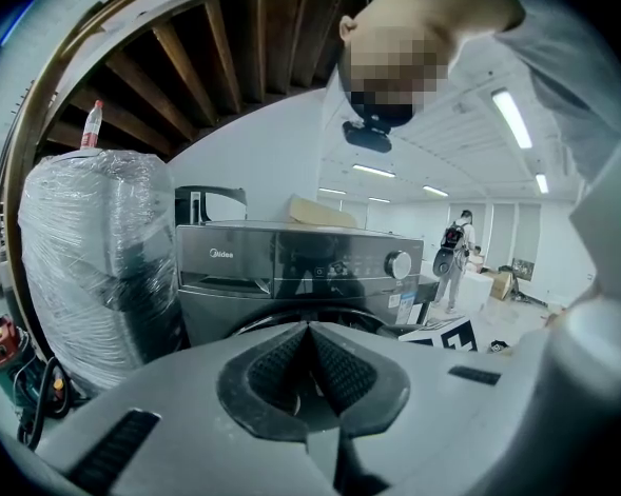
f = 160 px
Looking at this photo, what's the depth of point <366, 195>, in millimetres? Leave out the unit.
5742

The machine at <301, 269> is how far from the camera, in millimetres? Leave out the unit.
288

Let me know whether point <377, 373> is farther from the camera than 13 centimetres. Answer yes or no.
No.

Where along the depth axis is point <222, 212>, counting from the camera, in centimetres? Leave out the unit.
102.4

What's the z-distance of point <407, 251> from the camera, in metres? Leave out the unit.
0.350

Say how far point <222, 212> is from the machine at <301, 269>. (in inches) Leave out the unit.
39.1

